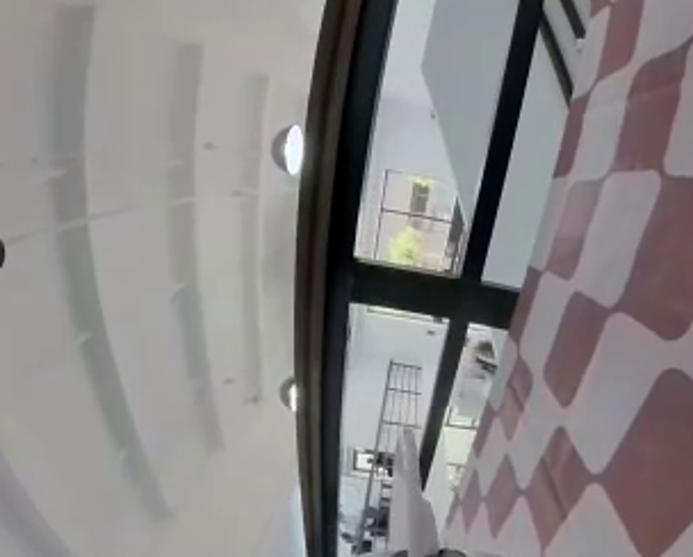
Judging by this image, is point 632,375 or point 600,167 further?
point 600,167

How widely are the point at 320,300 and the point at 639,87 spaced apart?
1.370ft

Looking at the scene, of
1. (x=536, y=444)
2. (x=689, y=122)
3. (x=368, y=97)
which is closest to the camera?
(x=689, y=122)

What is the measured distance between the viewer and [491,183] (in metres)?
0.427

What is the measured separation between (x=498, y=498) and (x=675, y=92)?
379 millimetres

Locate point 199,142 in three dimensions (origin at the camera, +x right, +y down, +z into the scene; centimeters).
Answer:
(-171.7, -160.5, 412.7)

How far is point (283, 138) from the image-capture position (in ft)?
11.931

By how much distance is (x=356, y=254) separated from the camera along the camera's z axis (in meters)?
0.487

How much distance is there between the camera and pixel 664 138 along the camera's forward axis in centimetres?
15.5

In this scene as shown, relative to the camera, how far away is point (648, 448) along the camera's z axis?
0.370 ft

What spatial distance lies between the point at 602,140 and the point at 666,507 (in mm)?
268

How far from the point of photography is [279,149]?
3660 millimetres

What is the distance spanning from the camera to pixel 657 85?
0.542ft

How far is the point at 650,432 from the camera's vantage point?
115 mm

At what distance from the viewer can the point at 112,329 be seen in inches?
130.51

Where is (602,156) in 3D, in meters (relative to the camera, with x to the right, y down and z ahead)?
(0.192, -0.109, 0.230)

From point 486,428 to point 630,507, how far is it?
28.0cm

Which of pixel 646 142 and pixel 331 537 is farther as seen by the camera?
pixel 331 537

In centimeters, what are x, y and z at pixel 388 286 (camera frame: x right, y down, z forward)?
(5.7, 1.0, 48.3)

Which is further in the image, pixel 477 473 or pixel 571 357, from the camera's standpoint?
pixel 477 473

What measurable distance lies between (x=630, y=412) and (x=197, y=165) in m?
4.683

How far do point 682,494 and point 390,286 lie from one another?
1.362 ft

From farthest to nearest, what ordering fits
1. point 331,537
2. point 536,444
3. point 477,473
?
point 331,537 > point 477,473 > point 536,444
